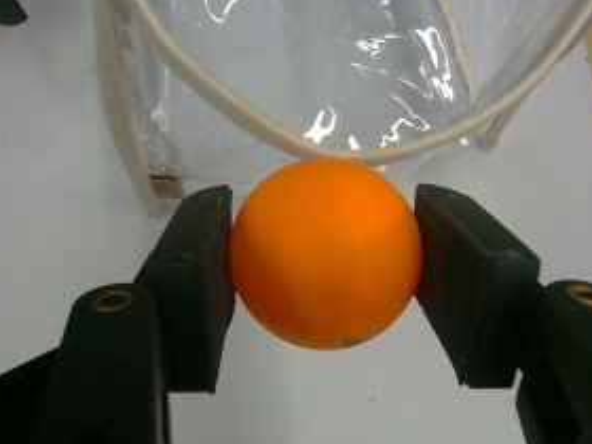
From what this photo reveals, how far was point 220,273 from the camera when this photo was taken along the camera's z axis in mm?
90

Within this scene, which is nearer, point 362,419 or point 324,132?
point 362,419

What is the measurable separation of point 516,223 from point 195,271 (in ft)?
0.98

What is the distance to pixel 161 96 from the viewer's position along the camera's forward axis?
13.46 inches

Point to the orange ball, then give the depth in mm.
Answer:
[326, 252], 89 mm

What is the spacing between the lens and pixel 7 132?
336mm

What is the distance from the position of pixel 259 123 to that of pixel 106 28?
0.301 ft

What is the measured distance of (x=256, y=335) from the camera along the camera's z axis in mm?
308

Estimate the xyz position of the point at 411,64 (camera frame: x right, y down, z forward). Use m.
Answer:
(0.085, -0.116, 0.342)

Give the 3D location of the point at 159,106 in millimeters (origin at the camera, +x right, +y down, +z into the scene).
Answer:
(-101, -85, 341)

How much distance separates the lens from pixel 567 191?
32.3 cm

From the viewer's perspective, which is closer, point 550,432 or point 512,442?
point 550,432

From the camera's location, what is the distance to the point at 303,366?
304 mm

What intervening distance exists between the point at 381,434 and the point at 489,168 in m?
0.20

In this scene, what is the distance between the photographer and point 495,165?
1.078 ft

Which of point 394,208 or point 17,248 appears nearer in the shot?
point 394,208

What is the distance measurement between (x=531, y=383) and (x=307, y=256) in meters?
0.04

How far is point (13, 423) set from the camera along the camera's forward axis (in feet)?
0.21
